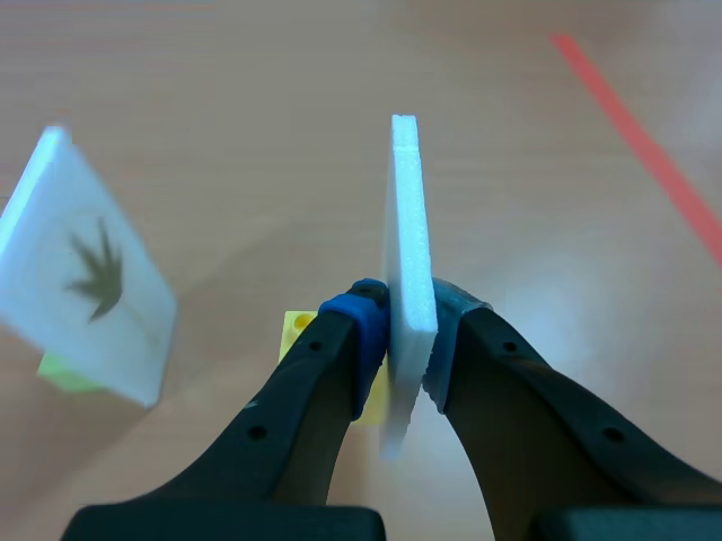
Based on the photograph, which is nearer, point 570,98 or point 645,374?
point 645,374

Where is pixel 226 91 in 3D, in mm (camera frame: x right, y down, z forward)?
(-95, -129, 303)

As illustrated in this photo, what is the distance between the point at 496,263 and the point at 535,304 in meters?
0.028

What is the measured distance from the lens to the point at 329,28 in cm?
35.7

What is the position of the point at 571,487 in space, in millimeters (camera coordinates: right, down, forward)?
(31, 31, 65)

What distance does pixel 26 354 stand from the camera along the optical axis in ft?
0.635

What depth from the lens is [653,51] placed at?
35.1 cm

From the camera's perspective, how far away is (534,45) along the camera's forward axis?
1.139ft

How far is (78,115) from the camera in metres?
0.286

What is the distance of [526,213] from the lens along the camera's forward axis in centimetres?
24.1

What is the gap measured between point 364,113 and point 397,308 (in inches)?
8.93

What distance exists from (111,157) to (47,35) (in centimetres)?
16.9

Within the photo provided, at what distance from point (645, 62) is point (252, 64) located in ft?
0.986

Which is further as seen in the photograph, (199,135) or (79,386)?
(199,135)

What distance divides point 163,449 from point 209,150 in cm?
17.5

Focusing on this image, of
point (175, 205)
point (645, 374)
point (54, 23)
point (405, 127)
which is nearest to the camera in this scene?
point (405, 127)

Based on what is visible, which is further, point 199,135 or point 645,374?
point 199,135

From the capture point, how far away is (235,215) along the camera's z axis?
0.784 feet

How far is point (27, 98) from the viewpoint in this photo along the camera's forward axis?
0.967 feet

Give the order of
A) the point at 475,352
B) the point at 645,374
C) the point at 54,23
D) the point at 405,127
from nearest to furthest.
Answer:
the point at 475,352 < the point at 405,127 < the point at 645,374 < the point at 54,23

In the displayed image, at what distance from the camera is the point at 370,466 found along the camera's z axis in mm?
170

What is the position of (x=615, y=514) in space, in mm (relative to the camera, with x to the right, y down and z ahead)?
(27, 25, 46)

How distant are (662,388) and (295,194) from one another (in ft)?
0.657
